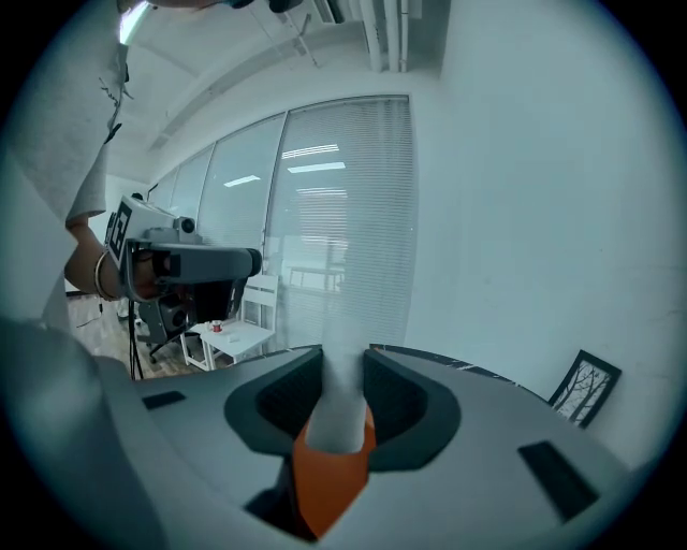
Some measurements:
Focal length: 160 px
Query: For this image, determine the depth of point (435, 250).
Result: 91.1 cm or so.
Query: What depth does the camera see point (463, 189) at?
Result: Depth: 80.2 cm.
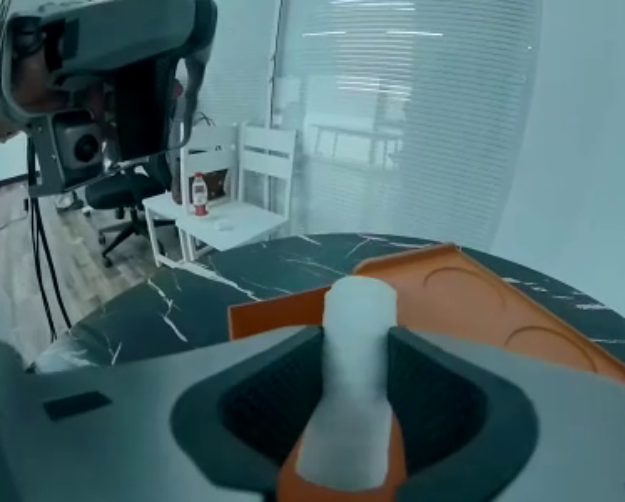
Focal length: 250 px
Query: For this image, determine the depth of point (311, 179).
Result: 118.2 cm or so.
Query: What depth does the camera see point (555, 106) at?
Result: Depth: 50.5 cm.
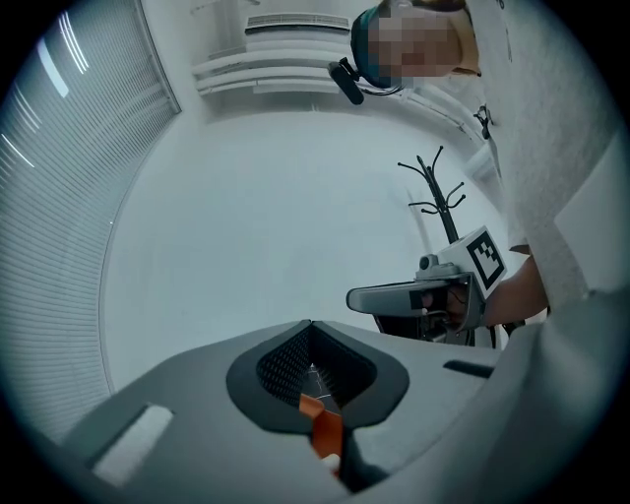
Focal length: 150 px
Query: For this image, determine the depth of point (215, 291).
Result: 62.5 cm or so.
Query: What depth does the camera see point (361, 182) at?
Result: Depth: 86.7 cm.
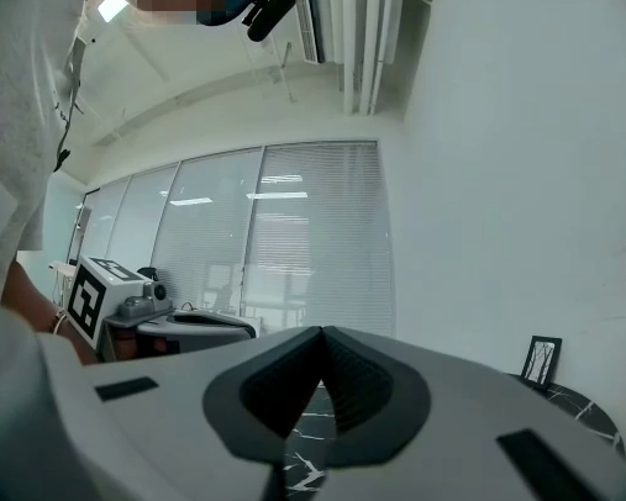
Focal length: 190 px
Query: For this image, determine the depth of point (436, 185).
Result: 105.7 cm or so.
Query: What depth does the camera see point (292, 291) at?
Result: Depth: 130.4 cm.
